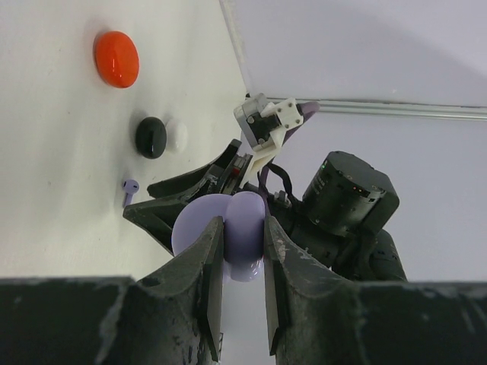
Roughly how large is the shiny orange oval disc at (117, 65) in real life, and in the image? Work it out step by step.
True size ≈ 4.8 cm
Edges: (117, 31), (117, 87)
Size in pixels = 87 - 31 = 56 px
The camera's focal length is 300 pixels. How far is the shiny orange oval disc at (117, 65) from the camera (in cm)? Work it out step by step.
Distance = focal length · true size / size in pixels = 300 · 4.8 / 56 = 25.7 cm
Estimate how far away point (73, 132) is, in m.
0.240
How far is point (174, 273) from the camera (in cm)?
7.9
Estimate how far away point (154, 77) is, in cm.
36.2
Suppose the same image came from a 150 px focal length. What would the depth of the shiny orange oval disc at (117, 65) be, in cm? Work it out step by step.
Distance = focal length · true size / size in pixels = 150 · 4.8 / 56 = 12.9 cm
